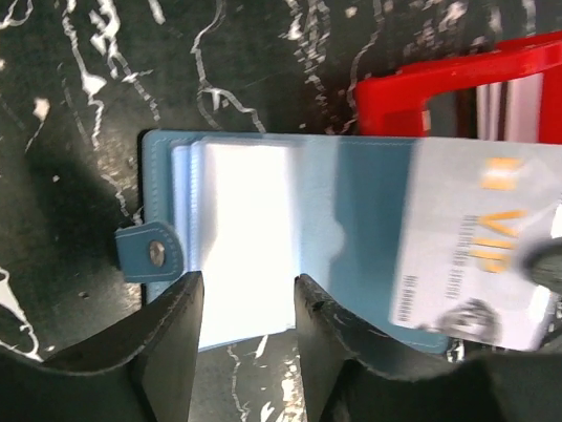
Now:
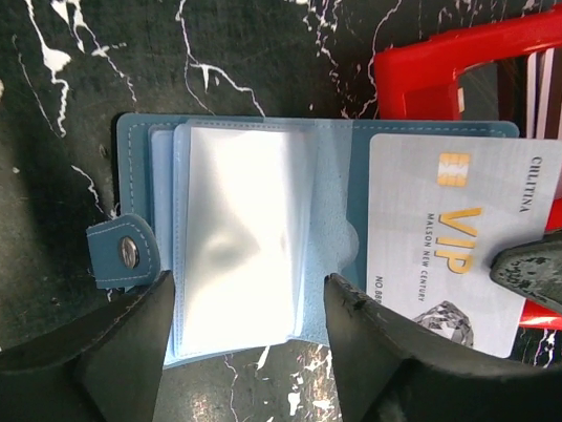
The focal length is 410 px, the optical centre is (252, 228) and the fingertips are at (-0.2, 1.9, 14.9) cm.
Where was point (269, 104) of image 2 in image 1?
[269, 122]
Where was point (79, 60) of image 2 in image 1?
[111, 85]
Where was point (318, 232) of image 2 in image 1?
[309, 232]
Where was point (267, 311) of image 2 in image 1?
[268, 302]
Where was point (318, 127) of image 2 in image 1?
[308, 142]
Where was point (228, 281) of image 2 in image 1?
[235, 275]
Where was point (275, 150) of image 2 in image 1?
[275, 162]
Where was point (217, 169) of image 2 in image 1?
[228, 177]
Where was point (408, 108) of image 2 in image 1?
[384, 127]
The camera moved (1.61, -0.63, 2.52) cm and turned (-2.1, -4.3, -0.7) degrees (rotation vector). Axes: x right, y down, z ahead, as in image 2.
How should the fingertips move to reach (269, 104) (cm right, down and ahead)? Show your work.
Same point in image 1: (269, 122)
Lens distortion: small
Corrected for the turn = (269, 122) rotated by (2.1, 4.3, 0.7) degrees = (302, 106)
Parallax in x = 302 - 269 = 33 px
Pixels from centre = 302 - 252 = 50 px
Depth = (focal length · move right - pixels from centre · move ahead) / parallax = (410 · 1.61 - 50 · 2.52) / 33 = (660.1 - 126) / 33 = 534.1 / 33 = 16.2 cm
Right of the camera = (x - centre x) · depth / focal length = (269 - 252) · 16.2 / 410 = 0.7 cm
Down from the camera = (y - centre y) · depth / focal length = (104 - 228) · 16.2 / 410 = -4.9 cm
From the fingertips = (right, down, depth) - fingertips = (0.7, -4.9, 16.2) - (-0.2, 1.9, 14.9) = (0.9, -6.8, 1.3) cm
Between the fingers? no
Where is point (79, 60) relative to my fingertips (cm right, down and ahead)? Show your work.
Same point in image 1: (111, 85)
Lens distortion: small
Corrected for the turn = (111, 85) rotated by (2.1, 4.3, 0.7) degrees = (145, 70)
Parallax in x = 145 - 79 = 66 px
Pixels from centre = 145 - 252 = -107 px
Depth = (focal length · move right - pixels from centre · move ahead) / parallax = (410 · 1.61 - (-107) · 2.52) / 66 = (660.1 - (-269.64)) / 66 = 929.74 / 66 = 14.1 cm
Right of the camera = (x - centre x) · depth / focal length = (79 - 252) · 14.1 / 410 = -5.9 cm
Down from the camera = (y - centre y) · depth / focal length = (60 - 228) · 14.1 / 410 = -5.8 cm
From the fingertips = (right, down, depth) - fingertips = (-5.9, -5.8, 14.1) - (-0.2, 1.9, 14.9) = (-5.7, -7.7, -0.8) cm
Between the fingers? no
